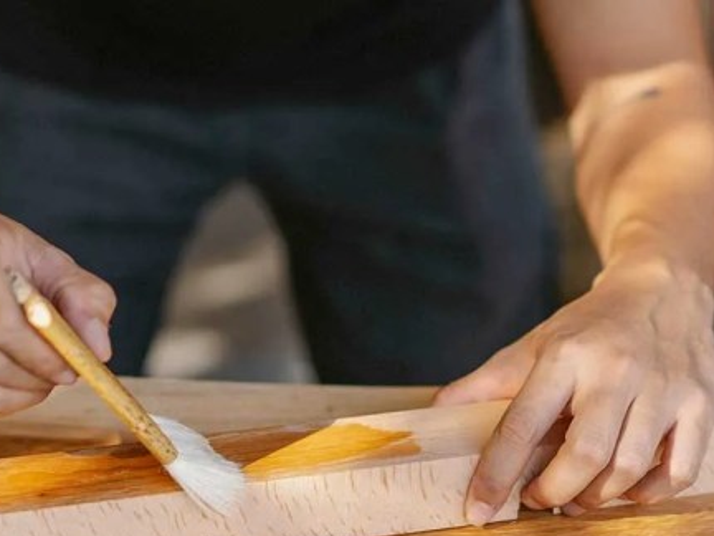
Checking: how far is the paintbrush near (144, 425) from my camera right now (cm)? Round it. 138cm.
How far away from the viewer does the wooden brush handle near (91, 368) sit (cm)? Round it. 135cm.
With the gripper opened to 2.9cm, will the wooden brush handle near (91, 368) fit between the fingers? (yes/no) Yes.
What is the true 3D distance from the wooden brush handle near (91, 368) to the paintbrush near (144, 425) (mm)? 49mm.
